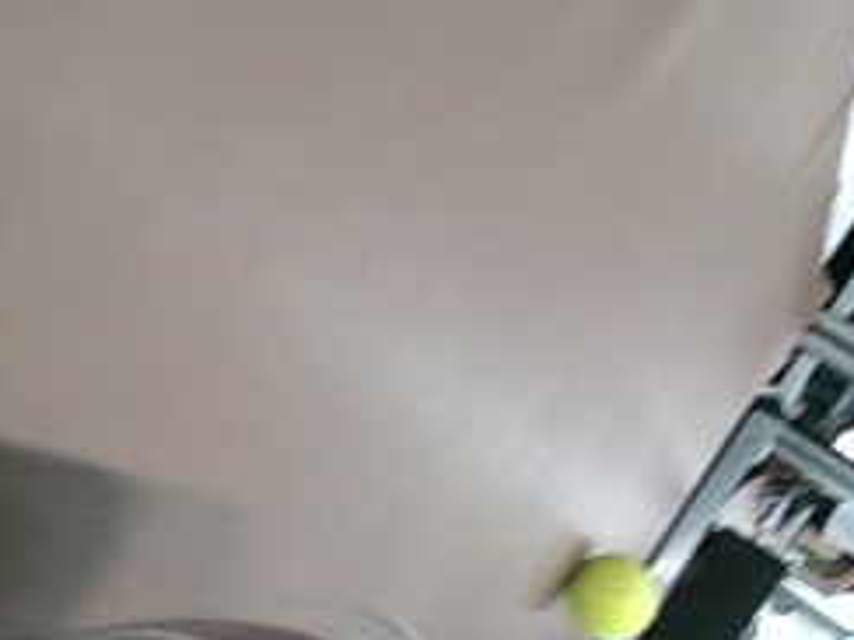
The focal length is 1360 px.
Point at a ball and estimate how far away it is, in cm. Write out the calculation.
Pixel: (614, 596)
Endpoints: (581, 629), (642, 567)
Size in the image = sqrt((642 - 581)^2 + (629 - 567)^2) = 87 px
Physical size: about 6.7 cm
Depth = focal length * physical size / size in the image = 1360 * 6.7 / 87 = 104.7 cm
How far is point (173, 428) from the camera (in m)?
0.314
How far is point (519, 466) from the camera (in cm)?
66.6
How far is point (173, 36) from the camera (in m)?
0.228
